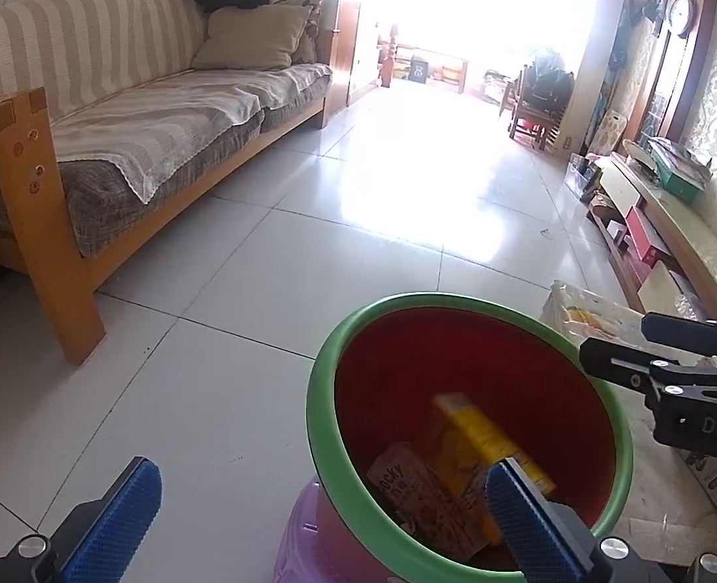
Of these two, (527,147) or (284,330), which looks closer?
(284,330)

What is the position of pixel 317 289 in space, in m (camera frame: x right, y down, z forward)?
(-0.107, -0.006, 1.054)

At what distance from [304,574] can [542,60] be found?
3512 mm

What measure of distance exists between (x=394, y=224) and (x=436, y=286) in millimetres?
341

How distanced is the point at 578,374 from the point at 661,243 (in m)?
1.296

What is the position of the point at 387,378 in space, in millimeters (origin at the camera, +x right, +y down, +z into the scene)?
(26, 79, 361)

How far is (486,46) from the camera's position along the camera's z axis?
3.854 meters

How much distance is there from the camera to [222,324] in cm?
90.1

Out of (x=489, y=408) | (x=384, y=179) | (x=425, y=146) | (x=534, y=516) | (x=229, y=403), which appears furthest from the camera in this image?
(x=425, y=146)

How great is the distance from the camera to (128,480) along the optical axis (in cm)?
8.2

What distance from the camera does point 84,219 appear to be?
25.04 inches

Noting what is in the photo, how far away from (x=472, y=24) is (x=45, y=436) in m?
4.946

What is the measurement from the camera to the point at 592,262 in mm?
1543

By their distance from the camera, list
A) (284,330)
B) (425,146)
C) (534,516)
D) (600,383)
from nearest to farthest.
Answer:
(534,516)
(600,383)
(284,330)
(425,146)

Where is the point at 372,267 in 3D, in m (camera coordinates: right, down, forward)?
(0.041, -0.070, 1.172)

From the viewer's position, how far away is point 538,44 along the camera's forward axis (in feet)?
8.914

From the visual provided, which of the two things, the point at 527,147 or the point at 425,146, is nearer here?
the point at 425,146

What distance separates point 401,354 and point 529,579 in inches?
10.98

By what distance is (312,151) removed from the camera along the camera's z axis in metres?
1.840

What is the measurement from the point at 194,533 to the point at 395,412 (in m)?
0.419

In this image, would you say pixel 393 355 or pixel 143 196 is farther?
pixel 143 196

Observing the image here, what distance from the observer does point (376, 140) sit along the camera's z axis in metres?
2.147

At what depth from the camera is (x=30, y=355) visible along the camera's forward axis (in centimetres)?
71.5
